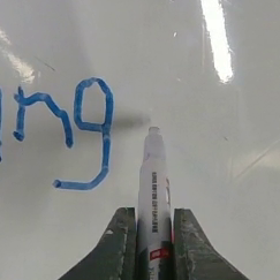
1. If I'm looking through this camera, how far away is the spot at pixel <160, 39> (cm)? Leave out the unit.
20.1
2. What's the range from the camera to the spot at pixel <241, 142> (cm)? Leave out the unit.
21.9
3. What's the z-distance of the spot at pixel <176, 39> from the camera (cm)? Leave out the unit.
20.2
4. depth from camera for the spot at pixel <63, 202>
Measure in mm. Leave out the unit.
222
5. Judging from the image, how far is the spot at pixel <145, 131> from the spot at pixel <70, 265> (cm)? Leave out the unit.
7.4
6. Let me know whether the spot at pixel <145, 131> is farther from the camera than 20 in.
No.
